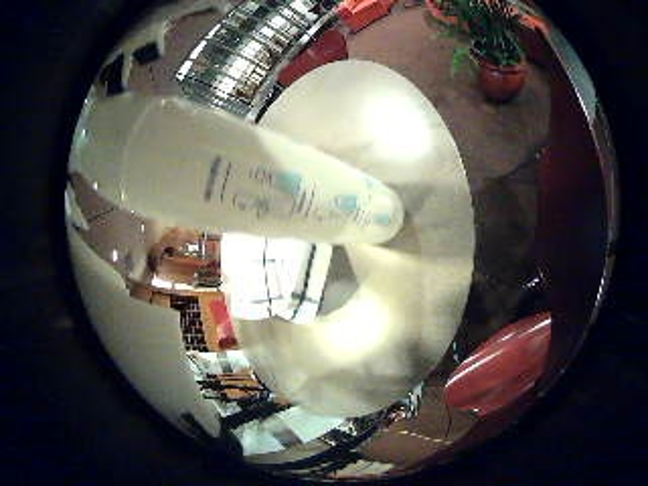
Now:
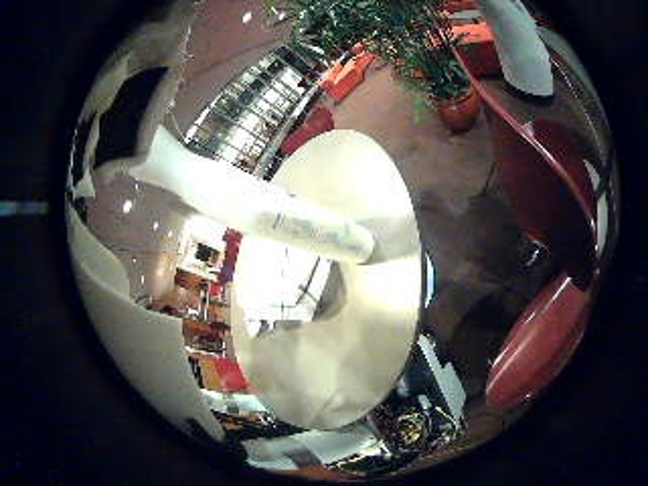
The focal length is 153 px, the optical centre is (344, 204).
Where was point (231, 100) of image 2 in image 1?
[232, 29]
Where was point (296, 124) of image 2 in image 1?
[302, 51]
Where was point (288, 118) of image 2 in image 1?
[294, 45]
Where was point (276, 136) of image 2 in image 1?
[278, 64]
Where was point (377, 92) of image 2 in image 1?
[405, 30]
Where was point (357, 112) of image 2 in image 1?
[377, 47]
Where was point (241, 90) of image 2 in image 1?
[244, 18]
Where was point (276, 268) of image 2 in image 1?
[258, 253]
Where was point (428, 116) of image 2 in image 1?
[461, 71]
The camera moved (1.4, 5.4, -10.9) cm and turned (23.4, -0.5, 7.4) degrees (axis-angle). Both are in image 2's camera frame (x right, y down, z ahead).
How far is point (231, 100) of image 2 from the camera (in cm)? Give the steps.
Match in image 1: (232, 29)
Lens distortion: too large to triangulate
Estimated depth ≈ 335.4 cm
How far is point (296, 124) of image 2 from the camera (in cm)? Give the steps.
Match in image 1: (302, 51)
Lens distortion: too large to triangulate
Estimated depth ≈ 426.3 cm
